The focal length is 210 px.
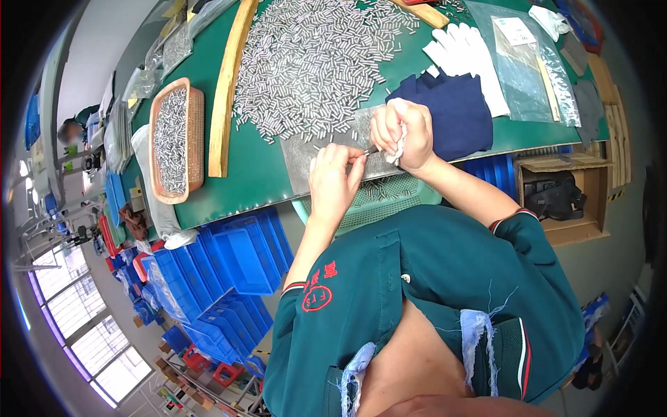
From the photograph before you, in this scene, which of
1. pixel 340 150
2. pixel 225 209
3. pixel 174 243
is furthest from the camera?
pixel 174 243

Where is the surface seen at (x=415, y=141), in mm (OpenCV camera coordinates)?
(83, -75, 200)

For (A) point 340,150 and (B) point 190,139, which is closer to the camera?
(A) point 340,150

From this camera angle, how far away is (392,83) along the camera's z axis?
28.1 cm

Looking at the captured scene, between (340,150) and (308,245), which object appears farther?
(308,245)

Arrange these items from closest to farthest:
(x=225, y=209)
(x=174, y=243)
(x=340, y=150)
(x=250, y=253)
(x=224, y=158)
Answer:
(x=340, y=150), (x=224, y=158), (x=225, y=209), (x=174, y=243), (x=250, y=253)

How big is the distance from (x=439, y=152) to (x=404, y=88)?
0.114m

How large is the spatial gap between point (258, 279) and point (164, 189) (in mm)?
836

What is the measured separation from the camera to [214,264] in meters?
1.077

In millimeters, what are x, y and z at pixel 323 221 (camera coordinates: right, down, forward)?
(-17, 10, 310)

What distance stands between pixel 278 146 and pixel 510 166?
591mm

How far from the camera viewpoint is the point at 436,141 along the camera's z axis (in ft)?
0.855

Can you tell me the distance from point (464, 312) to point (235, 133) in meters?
0.461

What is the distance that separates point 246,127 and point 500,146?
1.500 ft

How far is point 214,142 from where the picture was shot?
14.82 inches

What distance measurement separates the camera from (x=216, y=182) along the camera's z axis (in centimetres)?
43.0

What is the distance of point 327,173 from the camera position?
289mm

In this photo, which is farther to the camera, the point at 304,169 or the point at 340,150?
the point at 304,169

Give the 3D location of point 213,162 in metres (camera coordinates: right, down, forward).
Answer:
(-0.254, -0.108, 0.387)

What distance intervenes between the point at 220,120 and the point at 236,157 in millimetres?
89

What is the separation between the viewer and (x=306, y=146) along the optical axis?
0.345 meters

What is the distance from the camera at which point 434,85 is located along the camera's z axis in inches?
9.68

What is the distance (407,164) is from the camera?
24.1 cm
